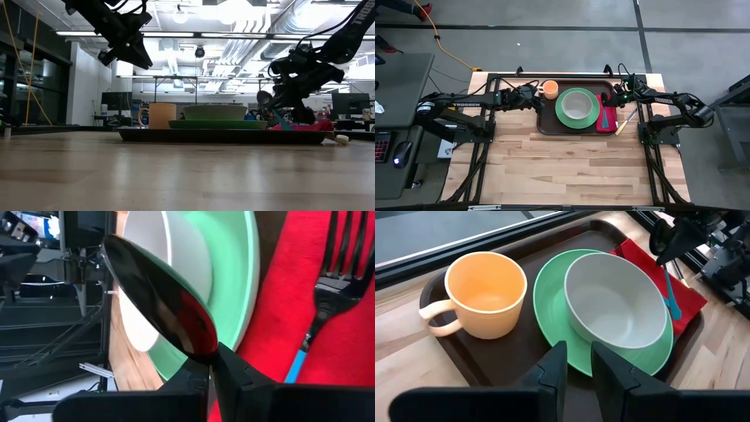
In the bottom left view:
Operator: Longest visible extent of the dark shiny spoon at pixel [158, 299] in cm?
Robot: 6.7 centimetres
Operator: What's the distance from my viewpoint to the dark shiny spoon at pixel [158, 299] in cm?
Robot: 7.5 centimetres
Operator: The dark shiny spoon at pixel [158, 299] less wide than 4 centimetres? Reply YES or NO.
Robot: YES
